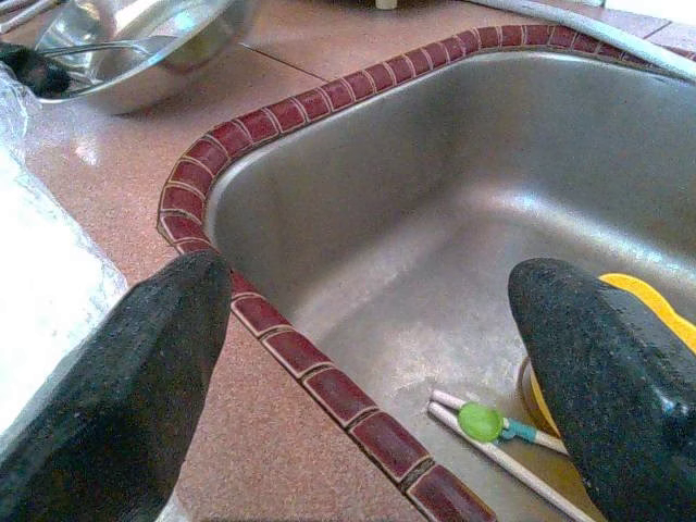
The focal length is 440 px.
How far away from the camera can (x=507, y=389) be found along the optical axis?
11.57 inches

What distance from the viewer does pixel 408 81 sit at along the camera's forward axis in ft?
0.975

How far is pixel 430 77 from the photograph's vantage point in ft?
1.009

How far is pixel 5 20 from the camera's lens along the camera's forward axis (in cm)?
37.8

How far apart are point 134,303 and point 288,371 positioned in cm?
6.7

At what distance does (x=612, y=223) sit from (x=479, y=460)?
0.717 feet

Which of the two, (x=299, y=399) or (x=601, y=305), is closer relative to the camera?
(x=601, y=305)

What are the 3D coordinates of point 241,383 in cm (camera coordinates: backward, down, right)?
(-12.8, 3.8, -3.0)

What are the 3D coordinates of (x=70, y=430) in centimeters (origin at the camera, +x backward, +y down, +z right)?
(-5.2, 2.1, -3.3)

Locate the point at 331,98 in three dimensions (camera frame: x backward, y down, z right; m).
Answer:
(-0.265, -0.096, -0.008)

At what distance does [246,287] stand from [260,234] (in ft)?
0.337

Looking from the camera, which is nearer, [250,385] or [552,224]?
[250,385]

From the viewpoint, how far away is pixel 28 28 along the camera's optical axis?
366 mm

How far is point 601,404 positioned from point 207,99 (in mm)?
254

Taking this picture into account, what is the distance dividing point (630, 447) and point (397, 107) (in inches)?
10.62

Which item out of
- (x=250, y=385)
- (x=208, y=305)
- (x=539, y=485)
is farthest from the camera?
(x=539, y=485)

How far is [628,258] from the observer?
340mm

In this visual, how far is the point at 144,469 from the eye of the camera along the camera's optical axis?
6.1 cm

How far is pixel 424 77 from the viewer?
0.997 ft

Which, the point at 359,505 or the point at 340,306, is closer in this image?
the point at 359,505

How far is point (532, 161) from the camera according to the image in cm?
36.5

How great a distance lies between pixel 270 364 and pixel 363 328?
0.203m

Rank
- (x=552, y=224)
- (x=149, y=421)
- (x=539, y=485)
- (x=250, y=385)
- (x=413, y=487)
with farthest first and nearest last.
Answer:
(x=552, y=224), (x=539, y=485), (x=250, y=385), (x=413, y=487), (x=149, y=421)
